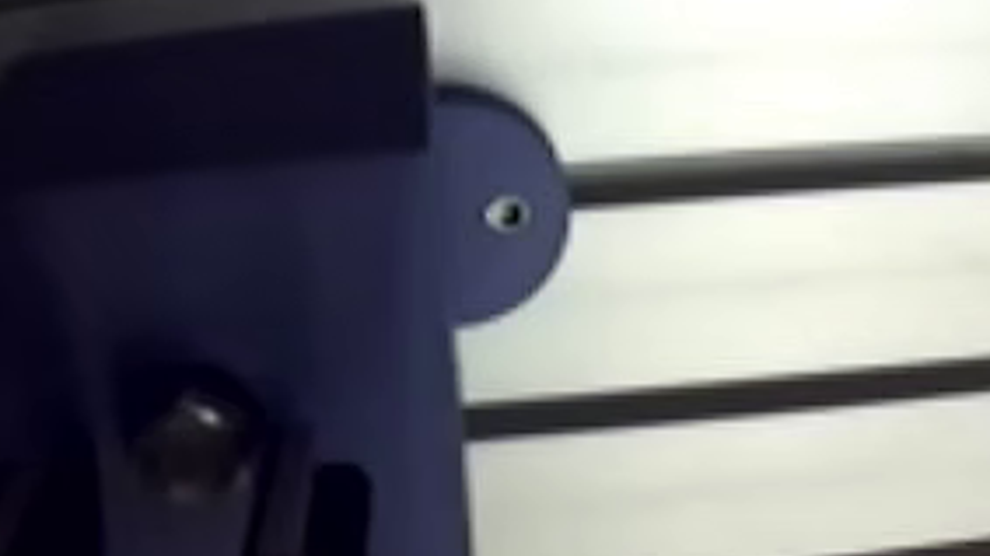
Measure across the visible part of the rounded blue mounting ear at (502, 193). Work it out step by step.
Physical size ~ 3.9 cm
Opposite edges: (495, 95), (511, 304)
Size in the image = sqrt((511 - 495)**2 + (304 - 95)**2) = 210 px
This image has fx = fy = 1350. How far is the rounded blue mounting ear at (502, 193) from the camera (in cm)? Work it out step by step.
Depth = focal length * physical size / size in the image = 1350 * 3.9 / 210 = 25.1 cm
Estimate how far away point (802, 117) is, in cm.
23.9
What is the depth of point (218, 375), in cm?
17.9
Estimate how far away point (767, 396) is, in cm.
27.5
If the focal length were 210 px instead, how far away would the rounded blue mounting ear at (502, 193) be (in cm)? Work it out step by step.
Depth = focal length * physical size / size in the image = 210 * 3.9 / 210 = 3.9 cm
